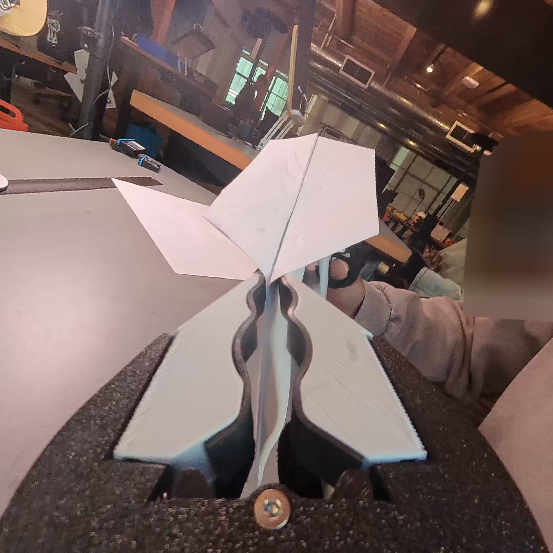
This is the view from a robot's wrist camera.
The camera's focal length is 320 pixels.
how much farther is the spot at x=352, y=183 compared to the spot at x=330, y=439
Give it in centimetres.

The spot at x=352, y=183 sits 8.7 centimeters further back.

Depth of the spot at x=35, y=102 from the viewer (centimetres)?

Roughly 328.6 centimeters.

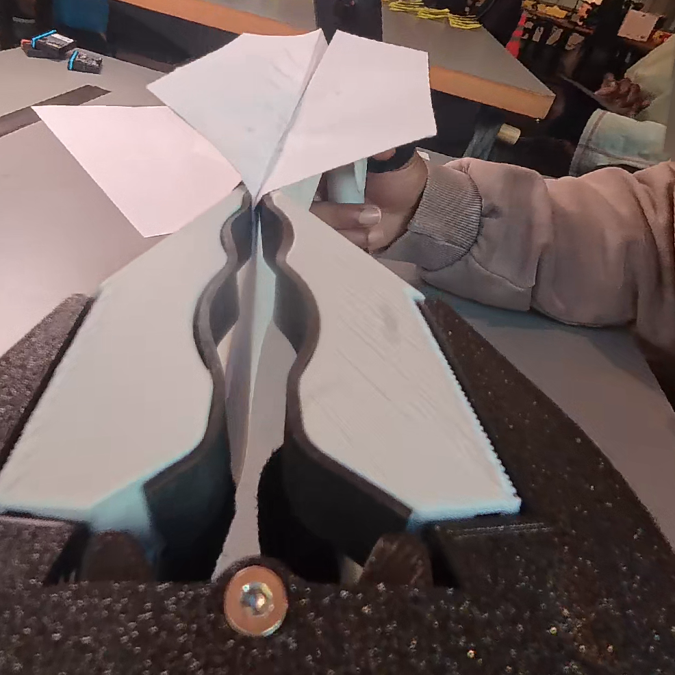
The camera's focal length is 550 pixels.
how much farther is the spot at x=159, y=66 compared to the spot at x=532, y=348
Give it in centimetres.

The spot at x=159, y=66 sits 35.2 centimeters further back.

Depth of the spot at x=322, y=320 from the viewer (centimetres)?

Roughly 9.4 centimeters.

